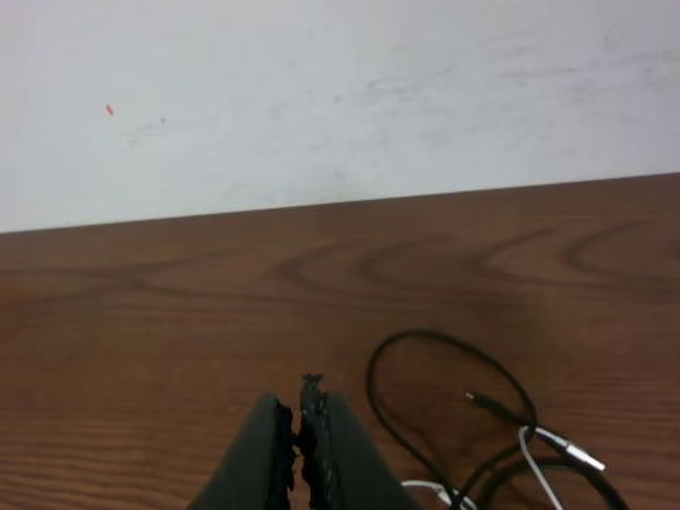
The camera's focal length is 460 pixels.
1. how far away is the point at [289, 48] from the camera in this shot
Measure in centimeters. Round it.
Around 42 centimeters.
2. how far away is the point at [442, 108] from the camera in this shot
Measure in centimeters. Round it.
Around 46 centimeters.
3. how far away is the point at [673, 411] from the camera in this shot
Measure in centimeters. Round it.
Around 37 centimeters.
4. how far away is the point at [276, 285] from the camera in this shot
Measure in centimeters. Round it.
Around 50 centimeters.
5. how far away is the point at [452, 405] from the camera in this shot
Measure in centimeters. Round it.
Around 39 centimeters.
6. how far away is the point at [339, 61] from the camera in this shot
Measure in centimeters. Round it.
Around 43 centimeters.
